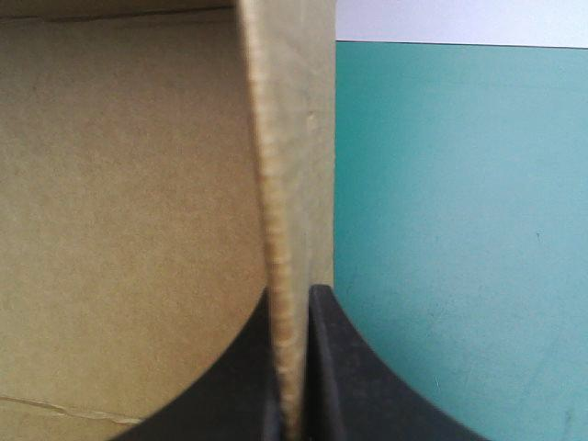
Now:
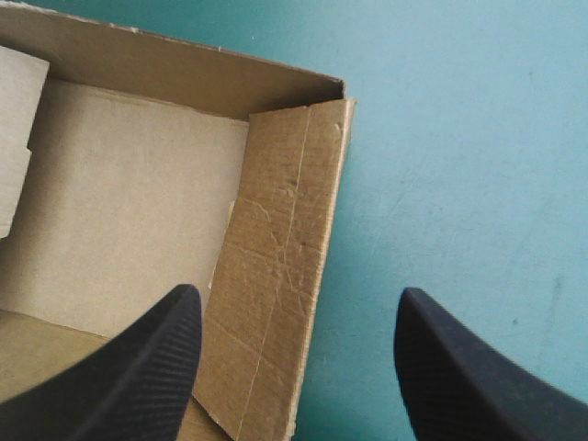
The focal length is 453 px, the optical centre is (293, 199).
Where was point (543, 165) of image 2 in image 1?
[551, 311]
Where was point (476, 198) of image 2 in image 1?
[493, 334]
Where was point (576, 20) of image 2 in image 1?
[573, 200]
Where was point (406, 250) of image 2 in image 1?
[434, 372]
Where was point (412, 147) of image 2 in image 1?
[440, 289]
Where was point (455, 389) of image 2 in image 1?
on the gripper
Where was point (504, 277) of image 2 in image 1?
[519, 405]
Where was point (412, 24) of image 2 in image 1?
[441, 200]
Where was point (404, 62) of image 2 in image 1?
[435, 226]
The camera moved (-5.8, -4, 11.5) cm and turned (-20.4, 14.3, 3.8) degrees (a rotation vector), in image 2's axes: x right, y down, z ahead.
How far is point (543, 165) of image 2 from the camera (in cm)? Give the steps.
In image 1: (551, 311)
Lens distortion: small
Without the rotation = (551, 311) rotated by (20.4, -14.3, -3.8) degrees = (415, 132)
Disparity in x = 415 − 543 = -128 px
Pixels from centre = 415 − 293 = 122 px
Depth = (focal length × move right − pixels from centre × move ahead) ÷ disparity = (453 × (-5.8) − 122 × 11.5) ÷ (-128) = (-2627.4 − 1403) ÷ (-128) = -4030.4 ÷ (-128) = 31.5 cm
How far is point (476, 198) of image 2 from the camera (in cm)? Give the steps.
In image 1: (493, 334)
Lens distortion: small
Without the rotation = (493, 334) rotated by (20.4, -14.3, -3.8) degrees = (366, 156)
Disparity in x = 366 − 476 = -110 px
Pixels from centre = 366 − 293 = 73 px
Depth = (focal length × move right − pixels from centre × move ahead) ÷ disparity = (453 × (-5.8) − 73 × 11.5) ÷ (-110) = (-2627.4 − 839.5) ÷ (-110) = -3466.9 ÷ (-110) = 31.5 cm
